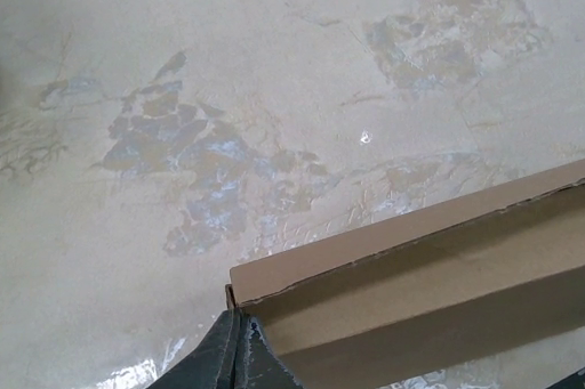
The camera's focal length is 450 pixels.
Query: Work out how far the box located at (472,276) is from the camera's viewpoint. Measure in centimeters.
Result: ~15.1 centimeters
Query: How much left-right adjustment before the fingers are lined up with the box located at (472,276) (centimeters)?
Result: 7.9 centimeters right
